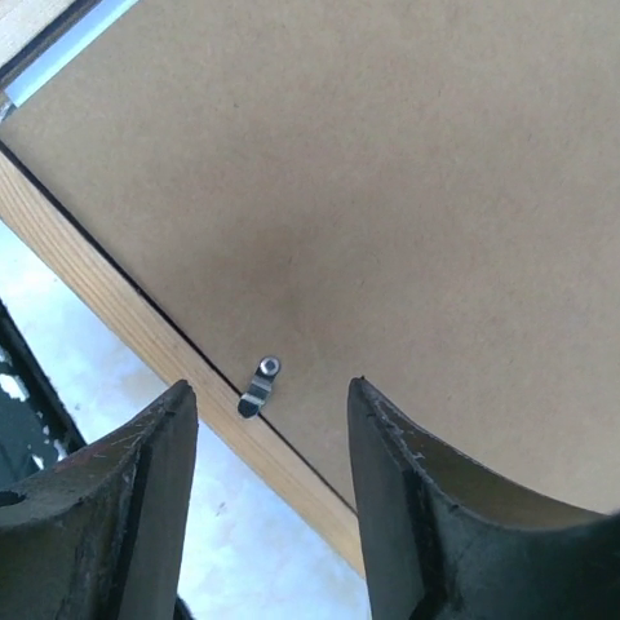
> Question for the scene: gripper goes 1.2 centimetres ahead in its facing direction — is the small metal clip at column 257, row 393 still beyond it? Return a boolean.
true
> Question for the scene: gripper goes 3 centimetres ahead in its facing direction — is the backing board at column 478, row 203 still beyond it? Return a boolean.
true
> For alignment with the backing board at column 478, row 203, is a left correction of the hand required? Return a boolean.
false
> Lateral offset, tool tip to the small metal clip at column 257, row 393?
Estimate: 0.6 centimetres to the left.
